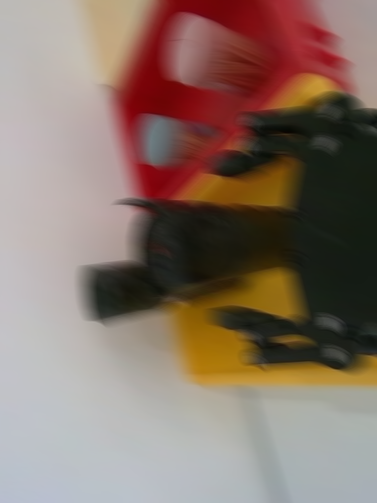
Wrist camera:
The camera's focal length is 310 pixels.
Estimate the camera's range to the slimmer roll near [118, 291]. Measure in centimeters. The distance from the camera to the slimmer roll near [118, 291] is 25.2 cm.
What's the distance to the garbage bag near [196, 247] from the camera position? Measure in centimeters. Relative to the camera, the garbage bag near [196, 247] sits at a depth of 14.6 cm.
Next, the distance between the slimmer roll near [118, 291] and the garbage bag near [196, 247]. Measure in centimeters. The direct distance between the slimmer roll near [118, 291] and the garbage bag near [196, 247] works out to 12.7 cm.
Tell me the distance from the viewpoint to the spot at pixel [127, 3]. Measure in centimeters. The spot at pixel [127, 3] sits 50.7 cm from the camera.
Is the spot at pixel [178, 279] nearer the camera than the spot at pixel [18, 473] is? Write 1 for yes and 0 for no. 1
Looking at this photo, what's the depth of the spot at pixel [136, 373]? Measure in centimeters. The range from the camera to the spot at pixel [136, 373] is 29.8 cm.
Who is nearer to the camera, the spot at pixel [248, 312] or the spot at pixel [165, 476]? Between the spot at pixel [248, 312] and the spot at pixel [165, 476], the one that comes first in depth is the spot at pixel [248, 312].
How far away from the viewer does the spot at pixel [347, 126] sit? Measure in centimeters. In camera coordinates, the spot at pixel [347, 126] has a depth of 10.0 cm.
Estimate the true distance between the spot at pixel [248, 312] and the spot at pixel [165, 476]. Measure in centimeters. Measured point to point, the spot at pixel [248, 312] and the spot at pixel [165, 476] are 20.8 cm apart.
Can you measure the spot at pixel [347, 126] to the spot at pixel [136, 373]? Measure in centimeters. Measured point to point, the spot at pixel [347, 126] and the spot at pixel [136, 373] are 27.4 cm apart.
